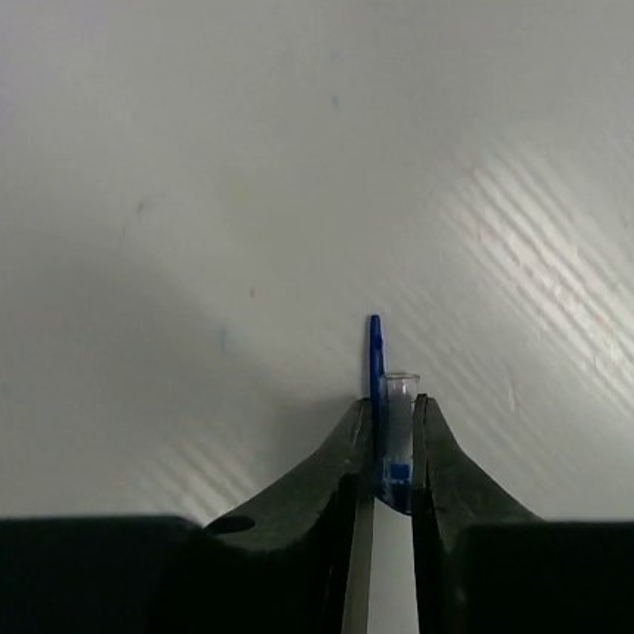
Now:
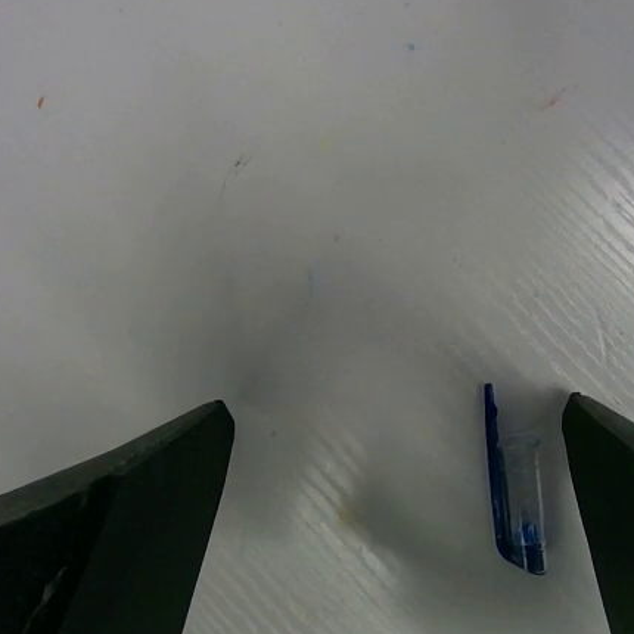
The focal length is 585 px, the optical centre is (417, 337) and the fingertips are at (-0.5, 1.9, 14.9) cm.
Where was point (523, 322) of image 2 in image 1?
[440, 380]
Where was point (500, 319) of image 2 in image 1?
[419, 379]
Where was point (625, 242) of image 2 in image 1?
[535, 306]
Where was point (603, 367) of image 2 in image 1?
[514, 424]
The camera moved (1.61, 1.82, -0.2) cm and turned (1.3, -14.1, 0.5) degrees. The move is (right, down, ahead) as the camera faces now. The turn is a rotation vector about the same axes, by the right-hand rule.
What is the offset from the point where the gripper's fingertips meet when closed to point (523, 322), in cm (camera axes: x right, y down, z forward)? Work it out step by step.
In image 1: (440, 380)
Lens distortion: small
With the camera's turn undone = (440, 380) rotated by (-1.3, 14.1, -0.5) degrees = (589, 395)
Disparity in y = 395 − 322 = 73 px
Pixels from centre = 395 − 337 = 58 px
Depth = (focal length × move down − pixels from centre × move ahead) / disparity = (585 × 1.82 − 58 × (-0.2)) / 73 = (1064.7 − (-11.6)) / 73 = 1076.3 / 73 = 14.7 cm
Right of the camera = (x − centre x) × depth / focal length = (523 − 417) × 14.7 / 585 = 2.7 cm
Down from the camera = (y − centre y) × depth / focal length = (322 − 337) × 14.7 / 585 = -0.4 cm
Offset = (right, down, depth) − fingertips = (2.7, -0.4, 14.7) − (-0.5, 1.9, 14.9) = (3.2, -2.3, -0.2) cm
Between the fingers? no
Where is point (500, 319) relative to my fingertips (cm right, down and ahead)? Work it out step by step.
In image 1: (419, 379)
Lens distortion: small
With the camera's turn undone = (419, 379) rotated by (-1.3, 14.1, -0.5) degrees = (567, 393)
Disparity in y = 393 − 319 = 74 px
Pixels from centre = 393 − 337 = 56 px
Depth = (focal length × move down − pixels from centre × move ahead) / disparity = (585 × 1.82 − 56 × (-0.2)) / 74 = (1064.7 − (-11.2)) / 74 = 1075.9 / 74 = 14.5 cm
Right of the camera = (x − centre x) × depth / focal length = (500 − 417) × 14.5 / 585 = 2.1 cm
Down from the camera = (y − centre y) × depth / focal length = (319 − 337) × 14.5 / 585 = -0.4 cm
Offset = (right, down, depth) − fingertips = (2.1, -0.4, 14.5) − (-0.5, 1.9, 14.9) = (2.6, -2.3, -0.4) cm
Between the fingers? no
